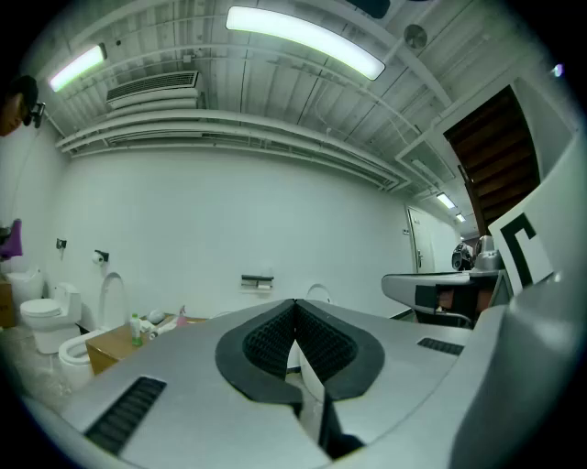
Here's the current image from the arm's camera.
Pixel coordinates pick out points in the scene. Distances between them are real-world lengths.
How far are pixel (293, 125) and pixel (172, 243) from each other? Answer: 1.78m
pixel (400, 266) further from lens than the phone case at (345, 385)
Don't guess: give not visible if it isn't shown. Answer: not visible
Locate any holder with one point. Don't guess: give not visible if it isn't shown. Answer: (258, 281)
